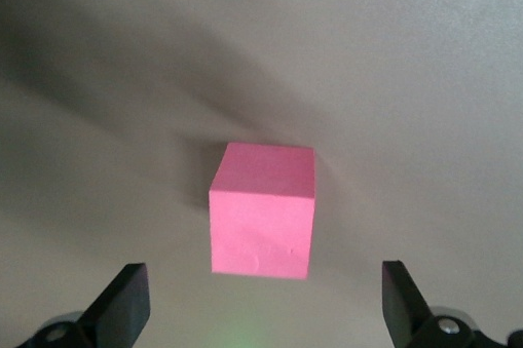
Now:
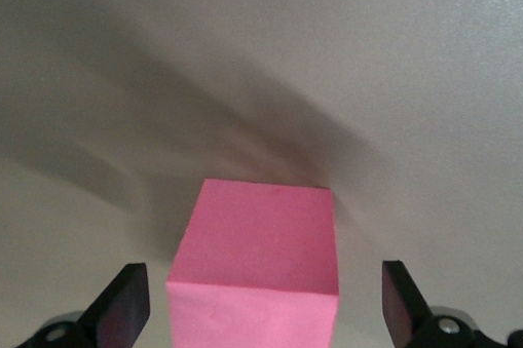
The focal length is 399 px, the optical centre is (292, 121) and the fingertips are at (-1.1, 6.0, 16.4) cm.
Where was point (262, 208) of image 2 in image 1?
[268, 158]
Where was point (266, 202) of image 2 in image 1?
[271, 155]
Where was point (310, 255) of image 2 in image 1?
[298, 179]
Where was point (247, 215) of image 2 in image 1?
[258, 160]
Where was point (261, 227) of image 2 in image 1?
[268, 166]
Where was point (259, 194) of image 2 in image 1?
[266, 150]
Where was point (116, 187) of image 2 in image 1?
[165, 149]
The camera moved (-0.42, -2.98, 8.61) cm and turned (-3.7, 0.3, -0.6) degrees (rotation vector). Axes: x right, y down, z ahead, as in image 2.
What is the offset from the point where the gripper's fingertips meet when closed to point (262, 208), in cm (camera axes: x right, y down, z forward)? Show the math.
In image 1: (268, 158)
Lens distortion: small
Without the rotation = (268, 158) rotated by (3.7, -0.3, 0.6) degrees = (266, 132)
Parallax in y = 132 - 208 = -76 px
Pixels from centre = 132 - 121 = 11 px
Depth = (focal length · move down - pixels from centre · move ahead) / parallax = (399 · (-2.98) - 11 · 8.61) / (-76) = (-1189.02 - 94.71) / (-76) = -1283.73 / (-76) = 16.9 cm
Right of the camera = (x - centre x) · depth / focal length = (262 - 292) · 16.9 / 399 = -1.3 cm
Down from the camera = (y - centre y) · depth / focal length = (208 - 121) · 16.9 / 399 = 3.7 cm
Offset = (right, down, depth) - fingertips = (-1.3, 3.7, 16.9) - (-1.1, 6.0, 16.4) = (-0.2, -2.3, 0.5) cm
Between the fingers? no
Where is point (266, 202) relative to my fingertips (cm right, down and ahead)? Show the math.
In image 1: (271, 155)
Lens distortion: small
Without the rotation = (271, 155) rotated by (3.7, -0.3, 0.6) degrees = (269, 129)
Parallax in y = 129 - 202 = -73 px
Pixels from centre = 129 - 121 = 8 px
Depth = (focal length · move down - pixels from centre · move ahead) / parallax = (399 · (-2.98) - 8 · 8.61) / (-73) = (-1189.02 - 68.88) / (-73) = -1257.9 / (-73) = 17.2 cm
Right of the camera = (x - centre x) · depth / focal length = (266 - 292) · 17.2 / 399 = -1.1 cm
Down from the camera = (y - centre y) · depth / focal length = (202 - 121) · 17.2 / 399 = 3.5 cm
Offset = (right, down, depth) - fingertips = (-1.1, 3.5, 17.2) - (-1.1, 6.0, 16.4) = (0.0, -2.5, 0.8) cm
Between the fingers? no
